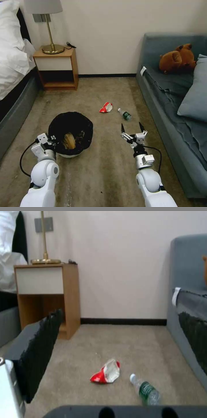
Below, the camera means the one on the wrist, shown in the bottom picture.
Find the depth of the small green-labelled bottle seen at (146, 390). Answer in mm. 564 millimeters
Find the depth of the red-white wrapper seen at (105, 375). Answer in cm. 69 centimeters
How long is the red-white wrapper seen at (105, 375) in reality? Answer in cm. 14 centimeters
